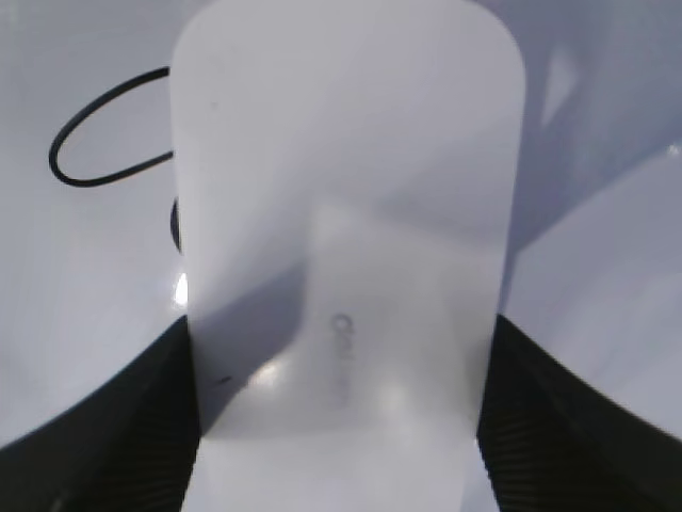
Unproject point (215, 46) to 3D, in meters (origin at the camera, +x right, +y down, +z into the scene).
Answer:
(-0.020, -0.030, 0.084)

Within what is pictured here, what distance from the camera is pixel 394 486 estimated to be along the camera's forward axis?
11.9cm

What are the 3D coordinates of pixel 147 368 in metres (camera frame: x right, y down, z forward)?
(-0.034, 0.023, 0.091)

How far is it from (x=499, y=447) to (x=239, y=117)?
78 millimetres

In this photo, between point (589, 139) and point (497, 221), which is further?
point (589, 139)

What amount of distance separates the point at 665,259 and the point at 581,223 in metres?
0.029

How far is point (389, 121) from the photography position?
89 millimetres

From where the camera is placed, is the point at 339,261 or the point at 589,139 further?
the point at 589,139

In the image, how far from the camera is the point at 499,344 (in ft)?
0.335

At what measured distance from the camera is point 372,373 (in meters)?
0.106

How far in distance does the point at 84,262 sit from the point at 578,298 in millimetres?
157

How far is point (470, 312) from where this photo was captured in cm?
10.2

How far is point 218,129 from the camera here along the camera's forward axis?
0.088 meters

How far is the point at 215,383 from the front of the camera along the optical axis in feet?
0.353

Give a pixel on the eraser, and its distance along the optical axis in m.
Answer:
(341, 193), 0.092 m

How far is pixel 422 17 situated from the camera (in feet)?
0.273

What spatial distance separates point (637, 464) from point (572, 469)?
0.037 feet

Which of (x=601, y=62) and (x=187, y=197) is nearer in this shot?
(x=187, y=197)
